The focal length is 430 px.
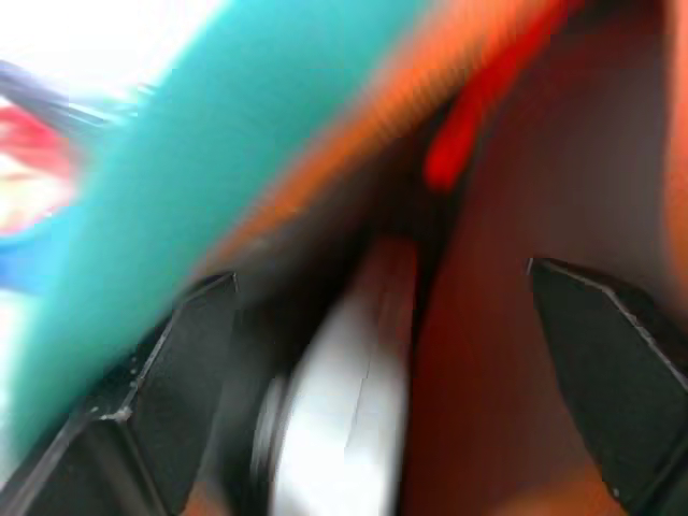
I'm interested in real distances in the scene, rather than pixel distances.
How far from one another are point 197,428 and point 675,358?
78 millimetres

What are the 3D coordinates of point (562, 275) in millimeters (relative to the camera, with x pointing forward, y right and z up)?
(88, 45, -3)

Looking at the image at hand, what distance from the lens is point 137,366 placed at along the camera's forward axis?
6.4cm

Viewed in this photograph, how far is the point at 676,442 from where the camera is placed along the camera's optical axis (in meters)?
0.060

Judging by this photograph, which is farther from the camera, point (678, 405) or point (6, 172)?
point (6, 172)

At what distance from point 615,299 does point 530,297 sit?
32 mm

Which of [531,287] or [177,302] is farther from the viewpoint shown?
[531,287]

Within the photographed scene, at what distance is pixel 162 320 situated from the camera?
70mm

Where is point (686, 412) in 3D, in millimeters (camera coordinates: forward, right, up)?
(74, 60, -27)

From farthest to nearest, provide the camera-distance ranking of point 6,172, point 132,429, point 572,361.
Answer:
point 6,172 > point 572,361 > point 132,429

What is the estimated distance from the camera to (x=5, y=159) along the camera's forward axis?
0.403 meters

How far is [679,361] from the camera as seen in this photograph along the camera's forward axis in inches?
2.38

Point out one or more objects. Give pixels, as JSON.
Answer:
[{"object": "white box", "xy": [344, 409]}]

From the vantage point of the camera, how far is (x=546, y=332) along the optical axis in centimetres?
9.3

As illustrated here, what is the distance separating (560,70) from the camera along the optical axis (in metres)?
0.098

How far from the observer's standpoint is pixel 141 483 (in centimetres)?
6.4

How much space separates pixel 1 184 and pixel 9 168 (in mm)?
24
